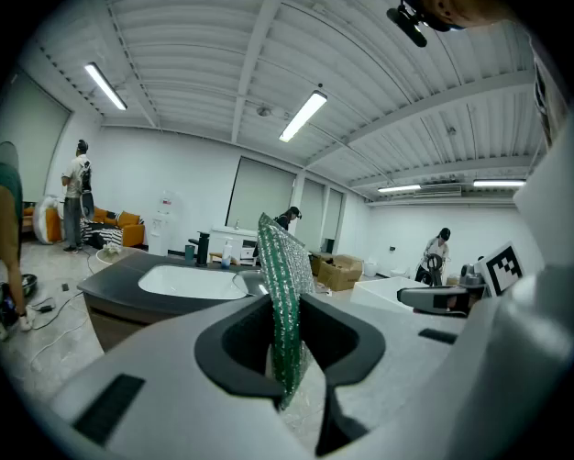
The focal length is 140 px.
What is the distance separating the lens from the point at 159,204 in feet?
6.79

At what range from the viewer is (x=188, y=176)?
2.51 meters

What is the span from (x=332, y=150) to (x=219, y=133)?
97.04 inches

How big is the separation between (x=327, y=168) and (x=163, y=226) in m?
4.11

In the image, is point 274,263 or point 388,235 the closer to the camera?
point 274,263

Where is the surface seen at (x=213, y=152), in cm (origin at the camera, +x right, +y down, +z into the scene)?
(-168.0, -175.9, 269.5)

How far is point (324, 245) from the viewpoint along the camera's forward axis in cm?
432.6

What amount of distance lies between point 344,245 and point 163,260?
4.60 m

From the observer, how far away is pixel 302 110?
1.46 m

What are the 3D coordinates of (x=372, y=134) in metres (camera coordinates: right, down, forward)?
(1.358, -1.506, 1.727)

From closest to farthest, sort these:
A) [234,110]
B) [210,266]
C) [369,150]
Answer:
[210,266] → [234,110] → [369,150]

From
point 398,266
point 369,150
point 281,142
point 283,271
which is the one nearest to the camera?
point 283,271

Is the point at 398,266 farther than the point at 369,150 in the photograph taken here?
Yes

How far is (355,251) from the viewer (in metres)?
4.64

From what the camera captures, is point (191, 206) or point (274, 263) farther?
point (191, 206)

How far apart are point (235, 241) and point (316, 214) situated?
8.128 feet

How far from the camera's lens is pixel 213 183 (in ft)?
9.11

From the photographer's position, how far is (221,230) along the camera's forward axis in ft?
8.13

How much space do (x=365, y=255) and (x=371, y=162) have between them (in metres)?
3.37

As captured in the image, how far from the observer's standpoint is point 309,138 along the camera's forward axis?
248.7 cm

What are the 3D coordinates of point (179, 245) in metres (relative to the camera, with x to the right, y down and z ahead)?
(-2.302, 0.340, 2.519)

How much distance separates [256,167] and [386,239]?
464.0cm

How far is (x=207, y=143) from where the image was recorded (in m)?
2.60
